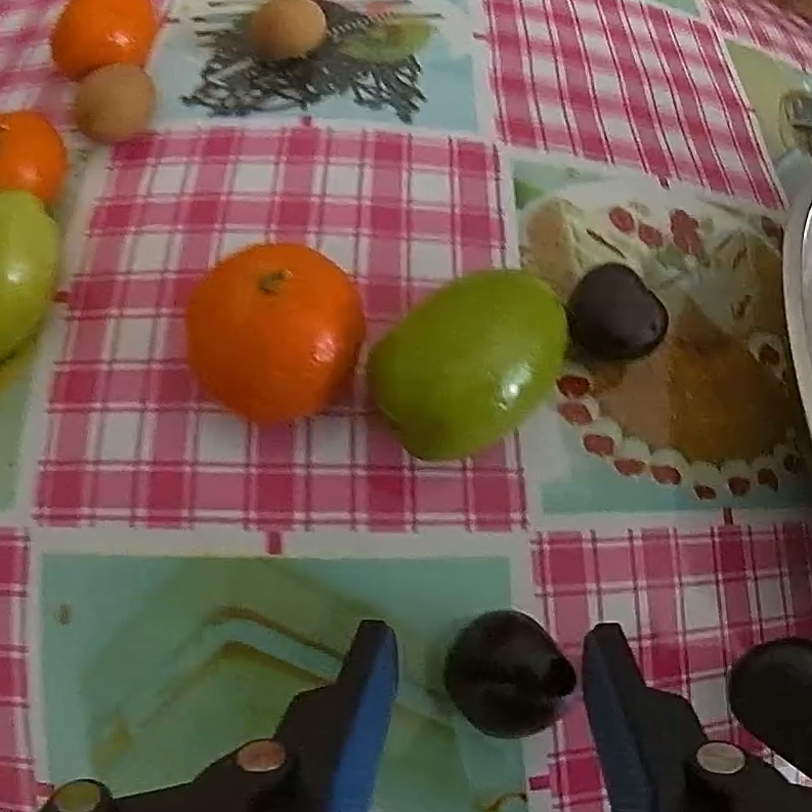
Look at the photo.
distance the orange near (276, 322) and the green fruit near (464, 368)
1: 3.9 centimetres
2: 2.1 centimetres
1: 3.9 centimetres
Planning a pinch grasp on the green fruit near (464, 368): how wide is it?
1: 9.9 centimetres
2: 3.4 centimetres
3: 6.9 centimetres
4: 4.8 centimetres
2: 3.4 centimetres
